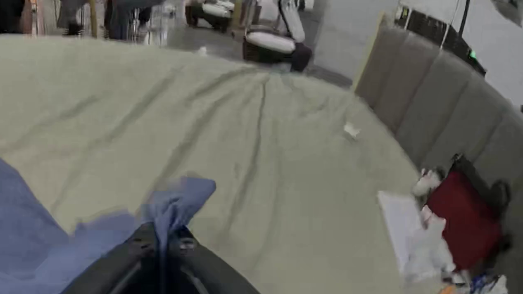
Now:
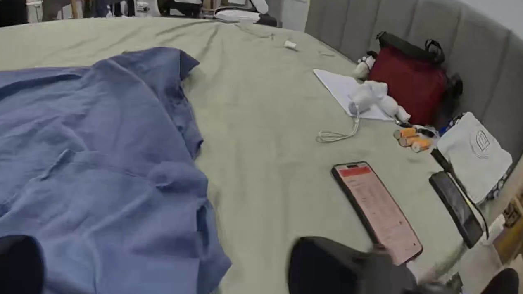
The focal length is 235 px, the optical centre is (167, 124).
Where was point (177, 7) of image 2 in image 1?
[206, 18]
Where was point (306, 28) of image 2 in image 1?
[358, 88]
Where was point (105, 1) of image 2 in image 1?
[130, 5]
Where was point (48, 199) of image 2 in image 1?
out of view
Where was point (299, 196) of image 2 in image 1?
out of view
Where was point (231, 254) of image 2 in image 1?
out of view
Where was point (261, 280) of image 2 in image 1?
out of view
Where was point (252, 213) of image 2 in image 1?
out of view
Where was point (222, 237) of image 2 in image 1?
out of view
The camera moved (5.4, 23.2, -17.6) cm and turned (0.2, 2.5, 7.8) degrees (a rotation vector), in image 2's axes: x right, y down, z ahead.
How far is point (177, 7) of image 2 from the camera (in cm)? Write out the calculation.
Match in image 1: (206, 18)
Lens distortion: too large to triangulate
Depth by eye ≈ 338.7 cm
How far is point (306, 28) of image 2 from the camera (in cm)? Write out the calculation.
Match in image 1: (358, 88)
Lens distortion: too large to triangulate
Depth by eye ≈ 100.3 cm
